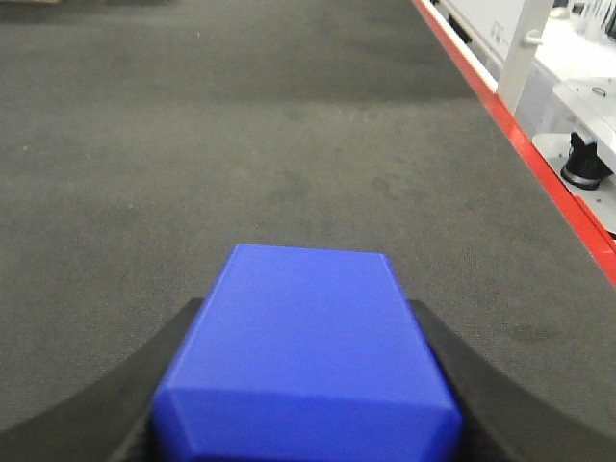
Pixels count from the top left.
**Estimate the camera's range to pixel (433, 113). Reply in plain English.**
Relative to the camera, pixel (433, 113) sits at a depth of 70.3 centimeters.

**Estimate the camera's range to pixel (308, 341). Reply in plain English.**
Relative to the camera, pixel (308, 341) sits at a depth of 9.1 centimeters.

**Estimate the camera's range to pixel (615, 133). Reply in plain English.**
Relative to the camera, pixel (615, 133) sits at a depth of 113.2 centimeters.

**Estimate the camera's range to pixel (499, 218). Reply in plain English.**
Relative to the camera, pixel (499, 218) sits at a depth of 52.1 centimeters.

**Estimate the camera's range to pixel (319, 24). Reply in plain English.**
Relative to the camera, pixel (319, 24) sits at a depth of 97.9 centimeters.

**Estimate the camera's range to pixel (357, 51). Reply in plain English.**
Relative to the camera, pixel (357, 51) sits at a depth of 87.5 centimeters.

